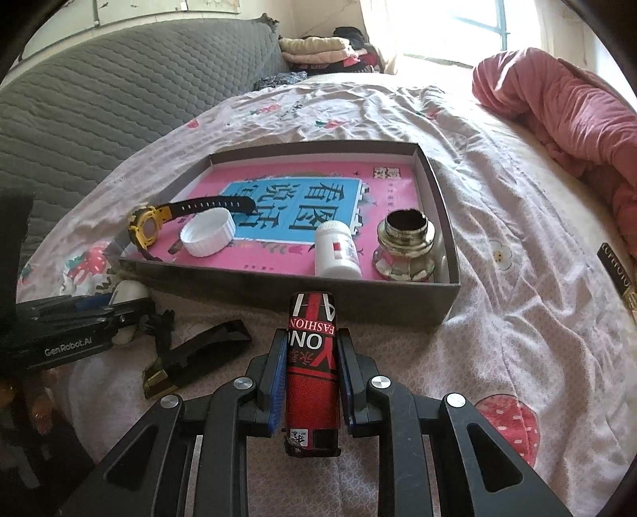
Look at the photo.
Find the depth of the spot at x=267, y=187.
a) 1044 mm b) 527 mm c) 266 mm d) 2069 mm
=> c
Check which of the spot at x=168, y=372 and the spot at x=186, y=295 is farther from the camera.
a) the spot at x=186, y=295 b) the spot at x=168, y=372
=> a
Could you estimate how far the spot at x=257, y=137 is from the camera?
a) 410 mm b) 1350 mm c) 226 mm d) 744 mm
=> a
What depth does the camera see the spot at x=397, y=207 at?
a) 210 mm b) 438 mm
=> a
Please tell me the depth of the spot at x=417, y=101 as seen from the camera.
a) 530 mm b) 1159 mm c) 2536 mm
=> a
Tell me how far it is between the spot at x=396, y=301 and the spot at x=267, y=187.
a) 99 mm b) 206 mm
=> b
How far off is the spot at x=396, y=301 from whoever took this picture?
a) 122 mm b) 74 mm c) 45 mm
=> a
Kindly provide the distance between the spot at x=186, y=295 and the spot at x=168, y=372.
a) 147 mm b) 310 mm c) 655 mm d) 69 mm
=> d
